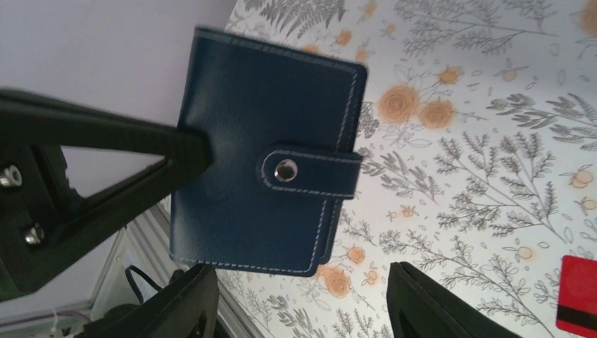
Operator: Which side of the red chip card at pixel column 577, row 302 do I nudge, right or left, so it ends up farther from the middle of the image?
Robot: left
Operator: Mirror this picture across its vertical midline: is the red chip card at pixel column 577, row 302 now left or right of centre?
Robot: left
